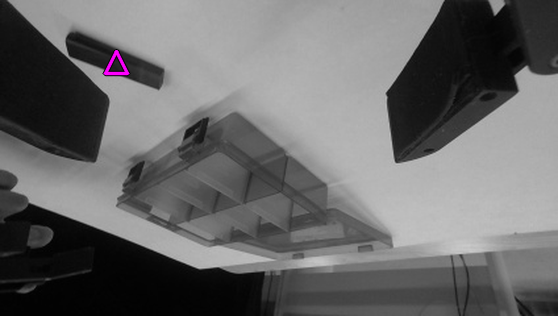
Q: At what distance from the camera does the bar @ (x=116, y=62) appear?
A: 0.193 metres
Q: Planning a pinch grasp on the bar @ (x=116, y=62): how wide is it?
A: 0.016 metres
